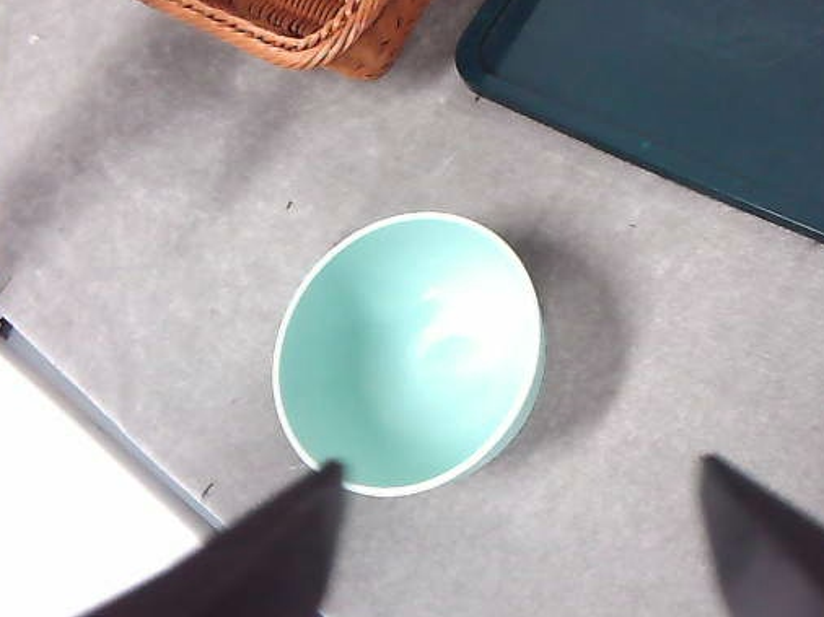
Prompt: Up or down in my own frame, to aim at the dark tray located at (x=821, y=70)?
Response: Up.

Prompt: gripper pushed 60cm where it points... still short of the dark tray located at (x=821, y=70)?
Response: No.

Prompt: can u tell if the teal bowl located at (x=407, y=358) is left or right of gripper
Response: Left.

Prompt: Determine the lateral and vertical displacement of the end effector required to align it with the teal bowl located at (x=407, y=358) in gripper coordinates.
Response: Left by 5.3cm and down by 7.5cm.

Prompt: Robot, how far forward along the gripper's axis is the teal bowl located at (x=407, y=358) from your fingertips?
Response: 20.3cm.

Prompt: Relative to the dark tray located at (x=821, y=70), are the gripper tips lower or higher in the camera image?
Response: Lower.

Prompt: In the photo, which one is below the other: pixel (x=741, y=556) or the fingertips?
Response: Pixel (x=741, y=556).

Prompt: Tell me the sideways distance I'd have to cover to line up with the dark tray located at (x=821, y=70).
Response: Right by 13.6cm.

